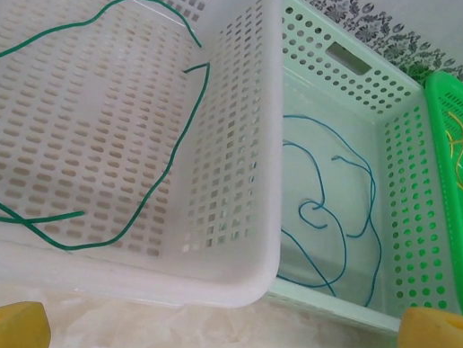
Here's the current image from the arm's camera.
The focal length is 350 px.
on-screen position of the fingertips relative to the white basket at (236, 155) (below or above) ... Below.
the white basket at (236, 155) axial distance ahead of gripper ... 19.9 centimeters.
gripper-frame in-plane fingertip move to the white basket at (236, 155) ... Right by 1.0 centimeters, then down by 2.5 centimeters.
